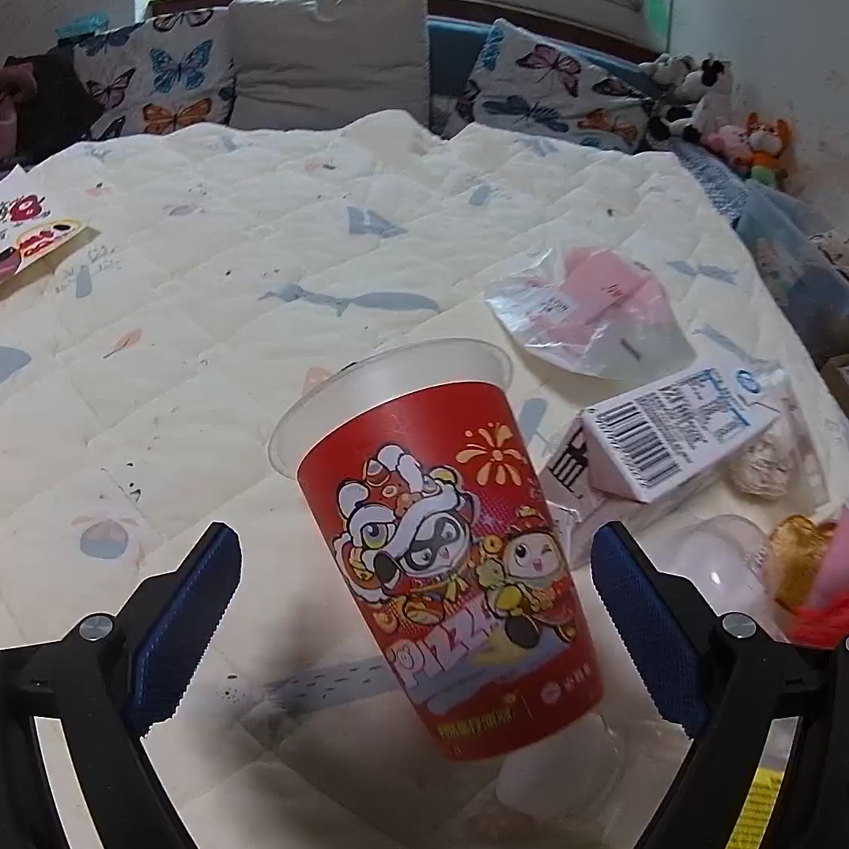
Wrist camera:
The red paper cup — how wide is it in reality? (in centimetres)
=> About 6.1 centimetres.
